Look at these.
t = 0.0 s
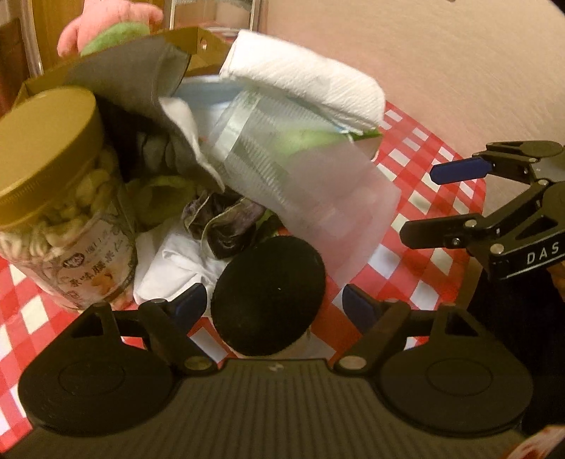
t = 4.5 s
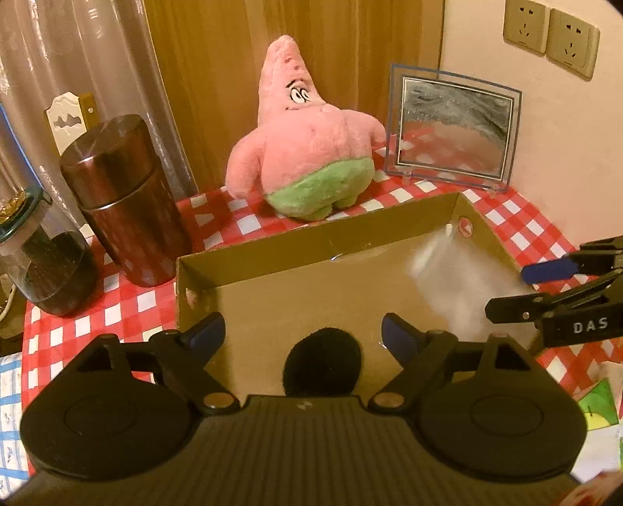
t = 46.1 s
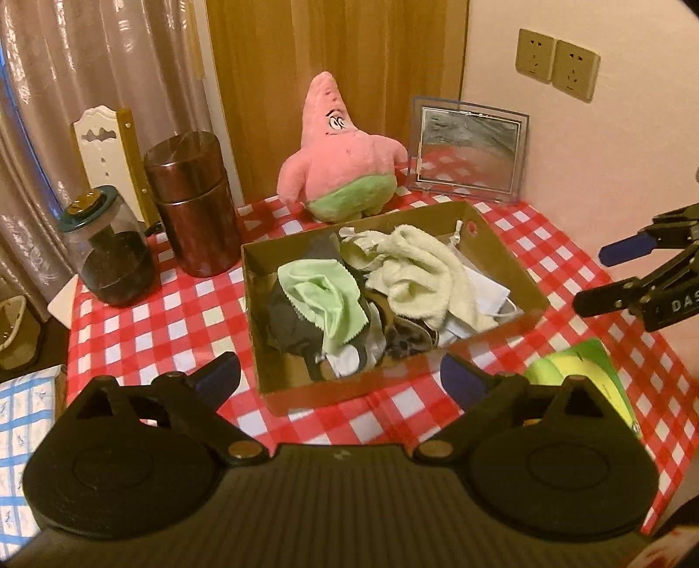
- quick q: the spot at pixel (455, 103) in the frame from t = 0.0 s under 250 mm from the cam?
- no
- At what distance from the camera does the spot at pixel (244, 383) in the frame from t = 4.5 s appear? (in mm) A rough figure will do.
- 250 mm
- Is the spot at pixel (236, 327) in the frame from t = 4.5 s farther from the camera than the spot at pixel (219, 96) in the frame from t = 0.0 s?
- yes
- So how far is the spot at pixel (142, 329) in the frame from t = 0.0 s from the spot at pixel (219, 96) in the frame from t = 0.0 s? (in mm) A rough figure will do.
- 146 mm
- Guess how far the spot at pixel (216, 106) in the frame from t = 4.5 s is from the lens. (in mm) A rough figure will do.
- 366 mm
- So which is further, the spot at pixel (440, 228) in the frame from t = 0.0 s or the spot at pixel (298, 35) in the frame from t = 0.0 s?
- the spot at pixel (298, 35) in the frame from t = 0.0 s
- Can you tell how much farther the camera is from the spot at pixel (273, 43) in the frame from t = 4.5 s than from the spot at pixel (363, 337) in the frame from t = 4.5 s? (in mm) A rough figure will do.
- 43 mm
